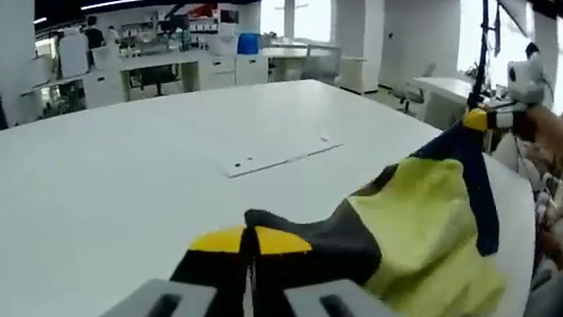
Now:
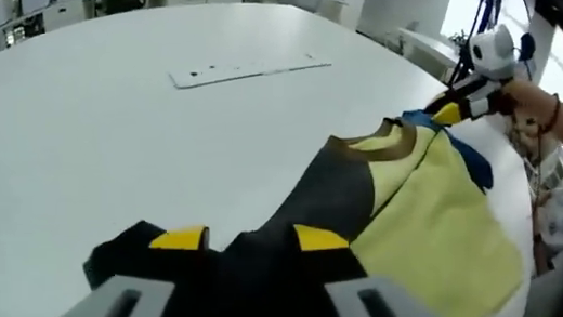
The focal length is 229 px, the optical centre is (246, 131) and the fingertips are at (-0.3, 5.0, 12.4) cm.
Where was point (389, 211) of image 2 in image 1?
[390, 259]
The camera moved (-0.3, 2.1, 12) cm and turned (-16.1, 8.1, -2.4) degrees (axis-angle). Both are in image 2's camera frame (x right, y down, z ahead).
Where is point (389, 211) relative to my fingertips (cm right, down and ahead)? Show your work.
Same point in image 1: (390, 259)
Lens distortion: too large to triangulate
Depth: about 16.2 cm
Right of the camera: about 12.5 cm
Down from the camera: about 7.0 cm
Offset = (right, down, depth) - fingertips = (12.5, 7.0, 16.2) - (-0.3, 5.0, 12.4) = (12.8, 2.0, 3.8) cm
Is that point where the fingertips would close? no
